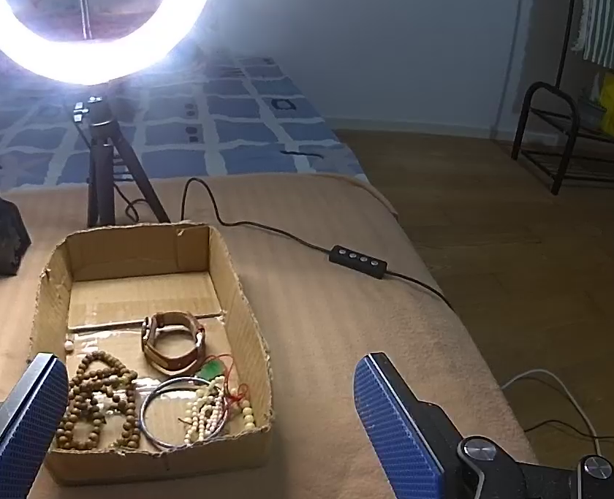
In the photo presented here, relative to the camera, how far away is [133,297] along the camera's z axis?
0.433 meters

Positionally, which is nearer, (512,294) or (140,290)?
(140,290)

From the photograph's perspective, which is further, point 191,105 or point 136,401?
point 191,105

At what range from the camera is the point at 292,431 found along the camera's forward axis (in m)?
0.343

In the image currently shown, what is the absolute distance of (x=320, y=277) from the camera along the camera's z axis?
512mm

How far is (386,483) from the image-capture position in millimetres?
315

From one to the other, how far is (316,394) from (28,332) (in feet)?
0.931

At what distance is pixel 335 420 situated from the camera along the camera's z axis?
14.06 inches

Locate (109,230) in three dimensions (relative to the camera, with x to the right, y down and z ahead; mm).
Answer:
(-202, -19, 431)

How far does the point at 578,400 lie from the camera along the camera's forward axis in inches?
31.74

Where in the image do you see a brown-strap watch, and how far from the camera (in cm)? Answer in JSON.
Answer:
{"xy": [175, 334], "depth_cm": 40.4}

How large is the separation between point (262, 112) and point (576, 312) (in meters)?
0.968

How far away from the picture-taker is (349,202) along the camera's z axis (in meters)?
0.668

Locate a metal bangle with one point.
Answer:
(173, 411)

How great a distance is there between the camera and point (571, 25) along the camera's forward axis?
140.0 cm

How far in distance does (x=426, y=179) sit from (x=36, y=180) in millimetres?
1292

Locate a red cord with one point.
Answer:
[239, 397]

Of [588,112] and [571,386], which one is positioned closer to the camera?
[571,386]

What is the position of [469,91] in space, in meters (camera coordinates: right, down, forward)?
(0.783, -0.710, 1.910)

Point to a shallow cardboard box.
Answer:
[243,291]

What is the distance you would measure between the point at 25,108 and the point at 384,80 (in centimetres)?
139.9

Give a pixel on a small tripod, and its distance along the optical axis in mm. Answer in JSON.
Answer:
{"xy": [101, 161], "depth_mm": 430}
